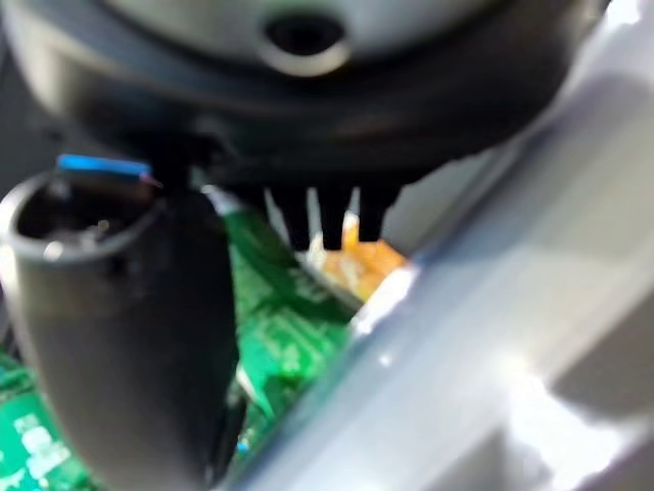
need distance pixel 26,275 to pixel 463,214
A) 9.2 cm B) 6.4 cm
Answer:
A)
Quick one: depth of pixel 26,275?
A) 8.4 cm B) 5.2 cm
Answer:
B)
Relative to the camera, is pixel 353,346 nearer than pixel 538,118?
A) Yes B) No
Answer:
B)
Estimate the camera's range to pixel 463,214.
A) 8.0 cm B) 5.3 cm
Answer:
A)
What depth does the camera see pixel 355,423 at?
A) 6.7 cm B) 4.0 cm
Answer:
A)
does the camera sit more than 20 cm from pixel 412,267
A) No B) Yes
Answer:
A)
Now find how far pixel 355,423 is from pixel 353,346. I need it in centimeters.
Answer:
2.3 cm
